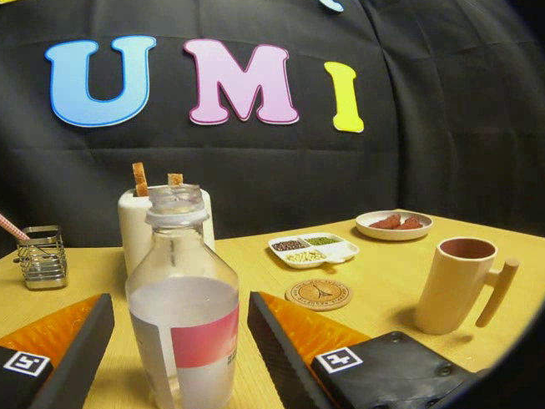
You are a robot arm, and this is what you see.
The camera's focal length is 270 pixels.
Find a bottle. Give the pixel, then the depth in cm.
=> 184,308, 11cm
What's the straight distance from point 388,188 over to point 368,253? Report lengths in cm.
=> Somewhere around 74cm.
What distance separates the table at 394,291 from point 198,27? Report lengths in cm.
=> Roughly 91cm.
